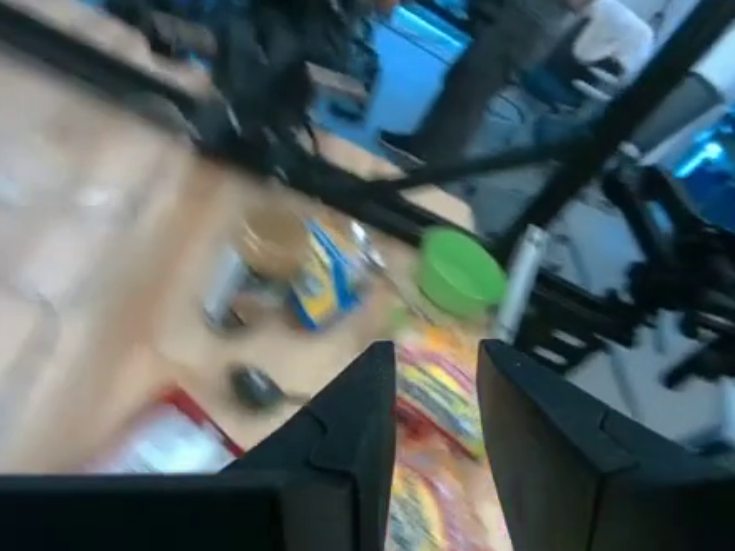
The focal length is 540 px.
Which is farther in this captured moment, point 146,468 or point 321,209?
point 321,209

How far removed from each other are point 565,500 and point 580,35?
3771 mm

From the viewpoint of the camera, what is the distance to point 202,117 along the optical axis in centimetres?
63.4

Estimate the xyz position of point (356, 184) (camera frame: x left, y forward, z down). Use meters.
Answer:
(0.013, 0.677, -0.114)

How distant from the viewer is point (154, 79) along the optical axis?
664 millimetres

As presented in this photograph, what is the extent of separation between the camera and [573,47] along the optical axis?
329.8 cm

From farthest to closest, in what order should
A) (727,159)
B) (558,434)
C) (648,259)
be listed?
(727,159), (648,259), (558,434)

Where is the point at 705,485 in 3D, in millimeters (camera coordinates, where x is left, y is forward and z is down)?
(-27, 41, 16)

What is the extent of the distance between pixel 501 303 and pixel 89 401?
47.4cm

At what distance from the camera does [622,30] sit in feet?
10.349

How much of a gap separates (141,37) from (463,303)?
0.553 metres

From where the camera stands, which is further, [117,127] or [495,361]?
[117,127]

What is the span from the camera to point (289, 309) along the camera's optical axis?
531 mm

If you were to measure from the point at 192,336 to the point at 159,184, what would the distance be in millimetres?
192

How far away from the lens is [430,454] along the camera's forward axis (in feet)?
1.433

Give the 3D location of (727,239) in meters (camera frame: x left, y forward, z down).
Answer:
(-0.465, 0.671, -0.046)

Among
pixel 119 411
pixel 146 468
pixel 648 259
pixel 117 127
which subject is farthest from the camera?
pixel 648 259

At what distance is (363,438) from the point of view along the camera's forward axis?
6.6cm

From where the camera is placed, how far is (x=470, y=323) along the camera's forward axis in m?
0.659

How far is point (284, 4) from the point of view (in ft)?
1.384

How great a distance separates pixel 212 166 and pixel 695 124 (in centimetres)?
258.1

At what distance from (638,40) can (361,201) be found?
320.2 cm

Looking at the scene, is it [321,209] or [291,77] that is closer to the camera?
[291,77]
